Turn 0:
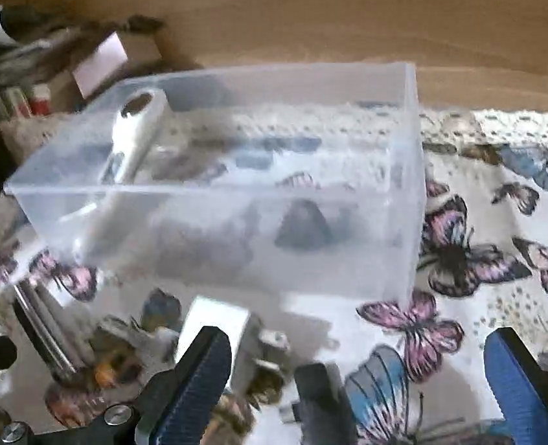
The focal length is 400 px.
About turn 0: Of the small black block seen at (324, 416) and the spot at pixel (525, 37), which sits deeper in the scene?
The spot at pixel (525, 37)
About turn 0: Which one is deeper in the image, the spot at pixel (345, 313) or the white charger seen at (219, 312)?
The spot at pixel (345, 313)
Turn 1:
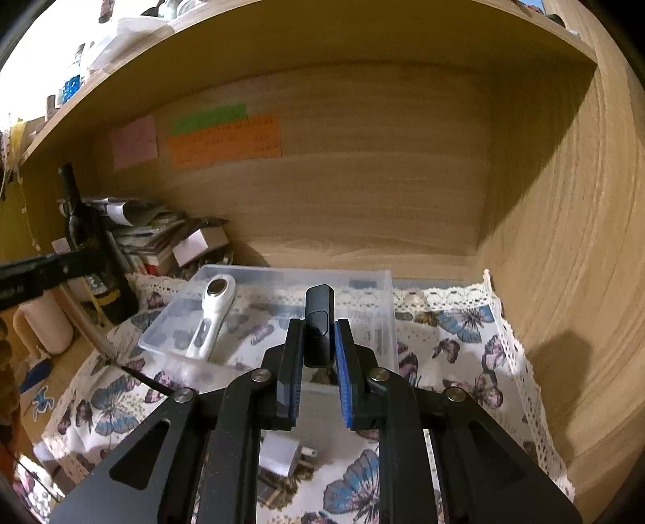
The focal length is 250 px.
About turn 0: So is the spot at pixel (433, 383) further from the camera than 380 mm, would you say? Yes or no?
No
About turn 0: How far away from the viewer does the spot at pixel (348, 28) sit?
Approx. 355 mm
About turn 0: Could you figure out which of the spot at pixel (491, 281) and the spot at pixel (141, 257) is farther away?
The spot at pixel (141, 257)
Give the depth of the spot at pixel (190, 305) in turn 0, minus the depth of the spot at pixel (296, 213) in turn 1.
-162 mm
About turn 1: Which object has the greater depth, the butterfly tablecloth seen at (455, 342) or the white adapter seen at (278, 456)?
The butterfly tablecloth
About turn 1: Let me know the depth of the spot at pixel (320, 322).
Approx. 121 mm
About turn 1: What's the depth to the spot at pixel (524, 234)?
Approx. 214 mm
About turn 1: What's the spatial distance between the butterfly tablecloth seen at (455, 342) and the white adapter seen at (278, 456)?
Approx. 242 mm
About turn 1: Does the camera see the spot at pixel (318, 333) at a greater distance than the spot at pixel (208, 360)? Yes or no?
No
